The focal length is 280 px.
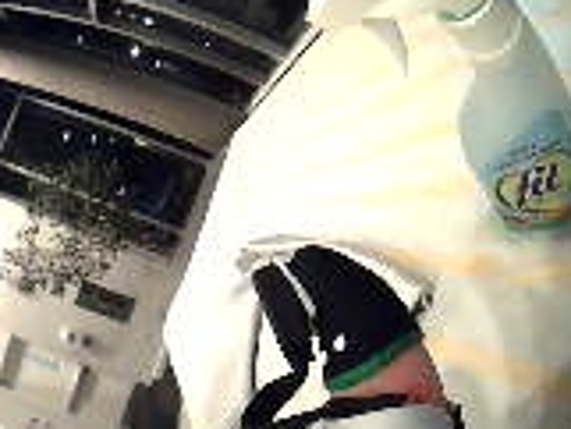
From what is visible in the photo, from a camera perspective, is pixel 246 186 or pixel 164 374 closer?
pixel 246 186

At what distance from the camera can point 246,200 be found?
71.6 cm

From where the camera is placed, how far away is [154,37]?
2029 millimetres

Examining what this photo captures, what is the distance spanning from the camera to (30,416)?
203.6cm

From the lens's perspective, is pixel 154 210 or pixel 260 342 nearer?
pixel 260 342

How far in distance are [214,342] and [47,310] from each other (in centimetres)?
322.9

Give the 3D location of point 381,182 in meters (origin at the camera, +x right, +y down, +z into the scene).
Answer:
(0.111, -0.035, 0.325)

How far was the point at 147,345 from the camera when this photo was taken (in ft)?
9.422

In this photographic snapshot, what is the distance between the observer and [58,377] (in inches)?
94.48

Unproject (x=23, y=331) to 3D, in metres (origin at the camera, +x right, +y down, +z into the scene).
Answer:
(-2.945, 1.522, 2.099)

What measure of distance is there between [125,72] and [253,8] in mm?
1390

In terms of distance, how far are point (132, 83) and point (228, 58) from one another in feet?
3.225

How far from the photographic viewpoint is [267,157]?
69.7 cm

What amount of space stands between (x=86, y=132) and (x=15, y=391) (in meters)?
3.866

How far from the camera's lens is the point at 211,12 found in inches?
74.98

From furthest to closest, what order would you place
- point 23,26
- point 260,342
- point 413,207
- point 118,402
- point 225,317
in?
1. point 118,402
2. point 23,26
3. point 225,317
4. point 260,342
5. point 413,207

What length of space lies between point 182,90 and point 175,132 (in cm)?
45.7

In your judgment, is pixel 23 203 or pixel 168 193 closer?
pixel 23 203

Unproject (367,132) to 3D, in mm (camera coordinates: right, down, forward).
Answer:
(115, -108, 378)

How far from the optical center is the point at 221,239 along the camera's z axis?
0.785 metres

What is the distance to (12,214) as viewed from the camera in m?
2.159

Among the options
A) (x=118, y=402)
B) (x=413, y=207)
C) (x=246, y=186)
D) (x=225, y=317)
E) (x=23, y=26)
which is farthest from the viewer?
(x=118, y=402)

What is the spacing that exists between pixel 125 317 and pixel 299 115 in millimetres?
3210
